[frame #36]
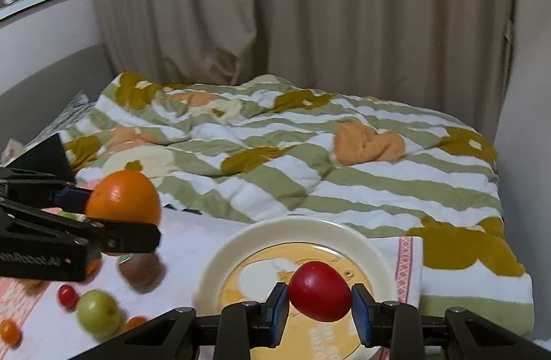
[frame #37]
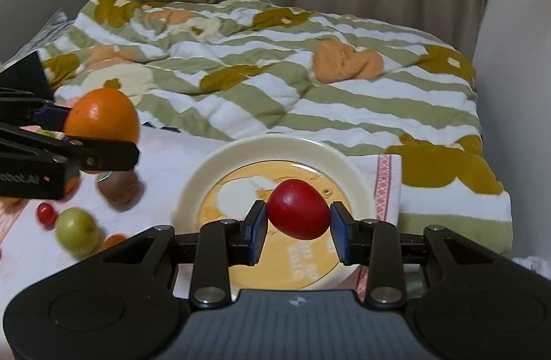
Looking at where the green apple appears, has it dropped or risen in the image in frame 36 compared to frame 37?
dropped
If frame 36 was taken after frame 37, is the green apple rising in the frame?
no
